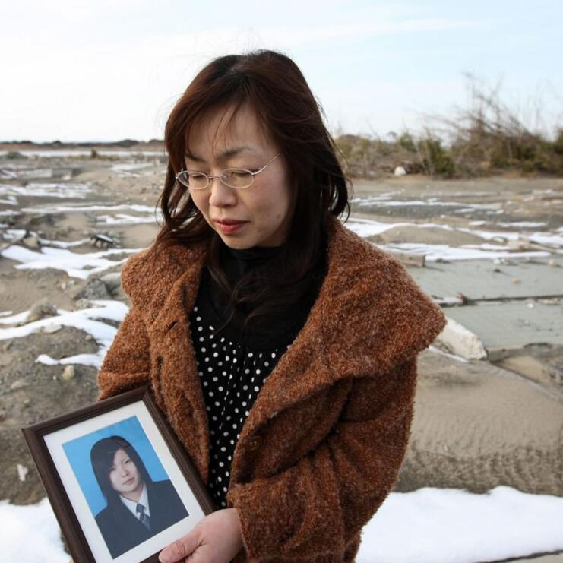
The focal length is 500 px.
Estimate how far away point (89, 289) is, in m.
5.234
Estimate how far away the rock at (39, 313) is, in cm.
472.7
